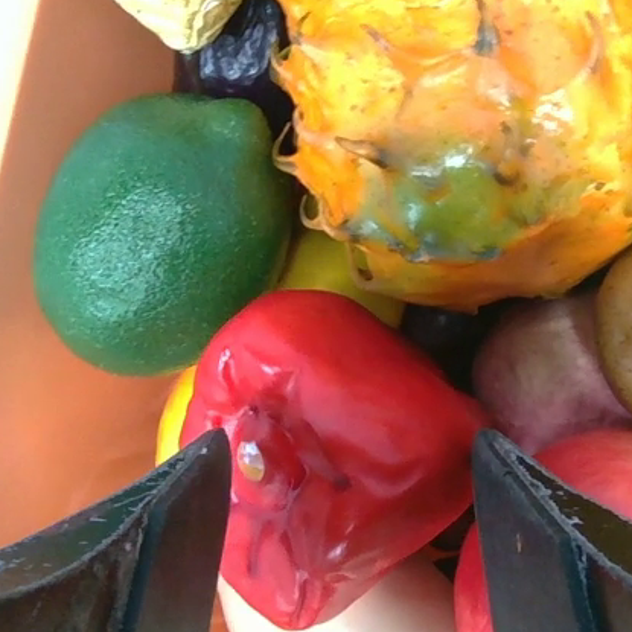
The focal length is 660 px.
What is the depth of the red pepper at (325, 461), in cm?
14.4
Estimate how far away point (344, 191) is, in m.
0.142
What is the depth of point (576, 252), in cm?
15.3
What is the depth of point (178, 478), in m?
0.108
